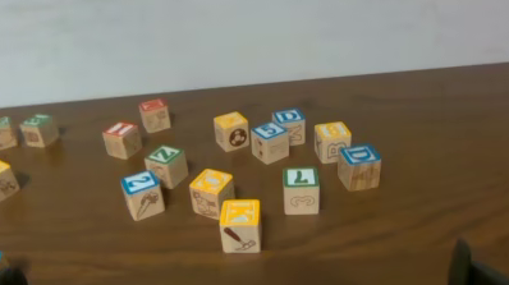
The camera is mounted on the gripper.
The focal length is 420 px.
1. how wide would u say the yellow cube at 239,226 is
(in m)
roughly 0.031m
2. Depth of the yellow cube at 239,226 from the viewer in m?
roughly 0.317m
